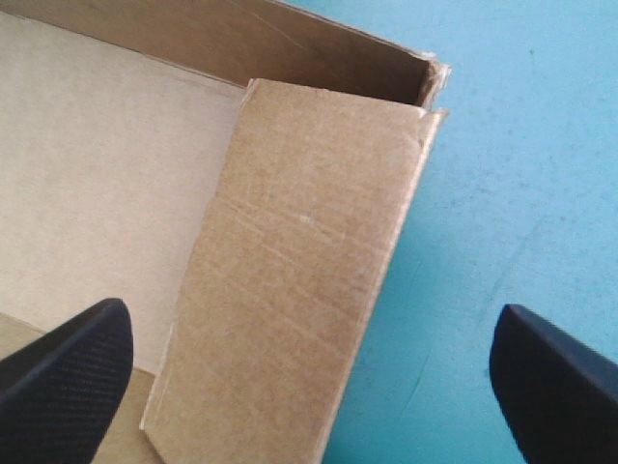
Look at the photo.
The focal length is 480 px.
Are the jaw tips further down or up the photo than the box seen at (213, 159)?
down
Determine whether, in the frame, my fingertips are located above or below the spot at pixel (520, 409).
above
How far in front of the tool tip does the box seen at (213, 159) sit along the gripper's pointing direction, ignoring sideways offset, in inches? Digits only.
6.6
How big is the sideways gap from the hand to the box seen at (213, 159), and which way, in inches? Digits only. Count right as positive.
-2.2
